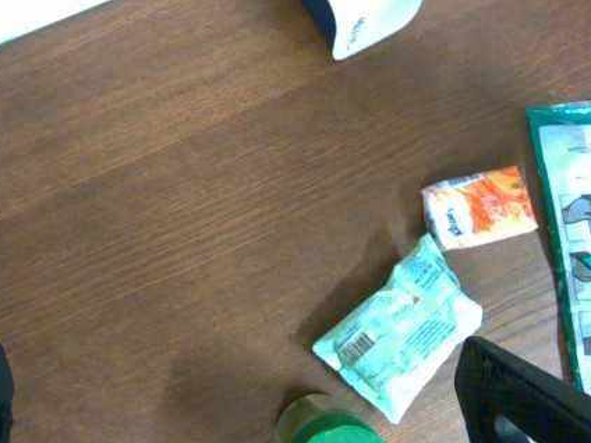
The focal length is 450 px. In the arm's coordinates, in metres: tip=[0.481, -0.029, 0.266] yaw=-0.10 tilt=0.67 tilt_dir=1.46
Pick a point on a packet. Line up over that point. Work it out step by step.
Packet: pixel (385, 348)
Spot straight below the gripper: (232, 320)
Gap right in the image ≈ 0.115 m
Gap up in the image ≈ -0.020 m
Image right, in the arm's axes = (cos(yaw), sin(yaw)) = (cos(-0.10), sin(-0.10)) = (0.995, -0.100)
Image up, in the arm's axes = (-sin(yaw), cos(yaw)) = (0.100, 0.995)
Move = gap right × image right + gap up × image up = 0.115 × (0.995, -0.100) + (-0.020) × (0.100, 0.995) = (0.112, -0.031) m
Goal = tip + move = (0.481, -0.029) + (0.112, -0.031) = (0.593, -0.060) m
Distance to move = √(0.112² + (-0.031)²) = 0.116 m
Lined up before the move (within 0.02 m)? 0.116 ≥ 0.02, so no
